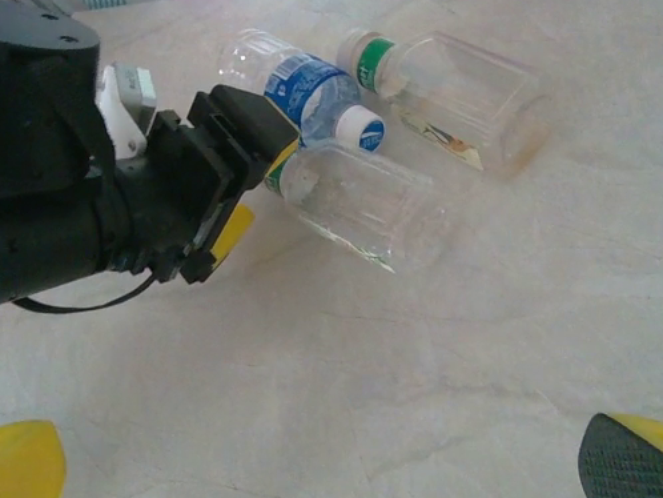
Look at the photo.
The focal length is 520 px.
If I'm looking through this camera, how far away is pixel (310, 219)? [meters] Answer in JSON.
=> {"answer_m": 0.354}
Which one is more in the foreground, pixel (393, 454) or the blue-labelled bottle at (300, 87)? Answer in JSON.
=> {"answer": "pixel (393, 454)"}
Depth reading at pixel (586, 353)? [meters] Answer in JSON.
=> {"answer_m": 0.283}
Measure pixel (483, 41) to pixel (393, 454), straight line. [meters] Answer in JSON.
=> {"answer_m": 0.301}
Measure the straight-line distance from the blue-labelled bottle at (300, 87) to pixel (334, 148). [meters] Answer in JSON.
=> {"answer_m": 0.055}
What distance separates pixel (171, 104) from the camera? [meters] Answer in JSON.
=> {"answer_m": 0.532}
